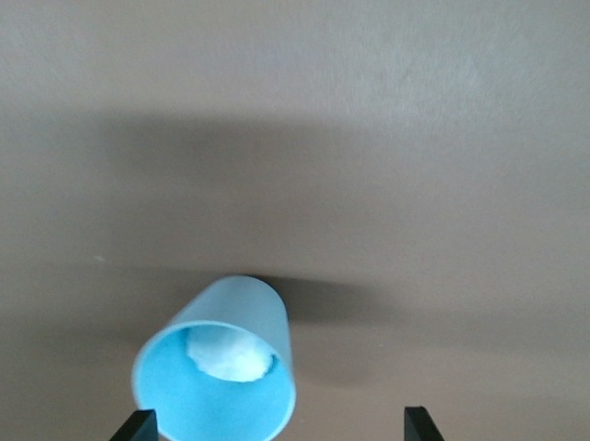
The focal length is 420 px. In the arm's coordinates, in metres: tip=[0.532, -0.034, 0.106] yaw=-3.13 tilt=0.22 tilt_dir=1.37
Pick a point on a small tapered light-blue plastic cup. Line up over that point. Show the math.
Small tapered light-blue plastic cup: at (210, 415)
Going straight down, the gripper lands at: (289, 363)
Offset right in the picture ~ -0.048 m
Offset up in the picture ~ -0.047 m
Picture right, in the arm's axes = (cos(yaw), sin(yaw)) = (cos(-3.13), sin(-3.13)) = (-1.000, -0.012)
Picture up, in the arm's axes = (-sin(yaw), cos(yaw)) = (0.012, -1.000)
Move = offset right * picture right + offset up * picture up = -0.048 * (-1.000, -0.012) + (-0.047) * (0.012, -1.000) = (0.047, 0.048) m
New position = tip + move = (0.532, -0.034) + (0.047, 0.048) = (0.579, 0.014) m
Length of the move = sqrt(0.047**2 + 0.048**2) = 0.067 m
Lined up before the move (within 0.02 m)? 0.067 >= 0.02, so no
